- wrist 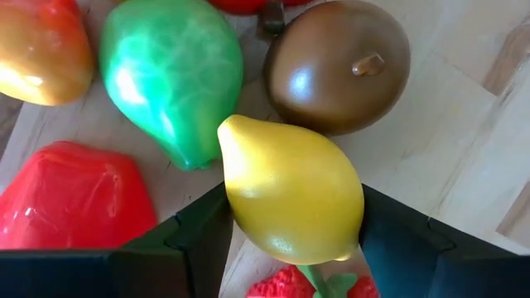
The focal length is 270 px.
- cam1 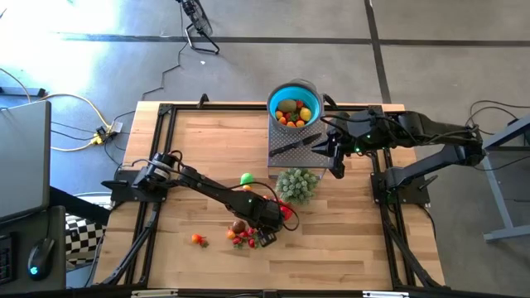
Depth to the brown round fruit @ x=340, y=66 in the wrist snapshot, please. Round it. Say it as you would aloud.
eight centimetres
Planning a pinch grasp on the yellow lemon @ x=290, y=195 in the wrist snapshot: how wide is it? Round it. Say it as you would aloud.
four centimetres
